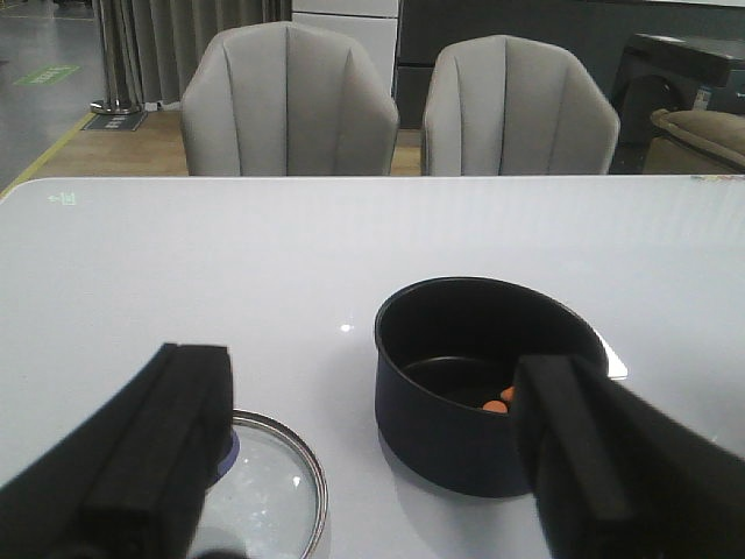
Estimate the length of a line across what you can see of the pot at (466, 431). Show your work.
True size ≈ 17.1 cm
Edges: (411, 468), (527, 288)
Apparent size = √((527 − 411)² + (468 − 288)²) = 214 px
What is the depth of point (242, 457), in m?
0.421
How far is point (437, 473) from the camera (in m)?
0.399
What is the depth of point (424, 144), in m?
1.301
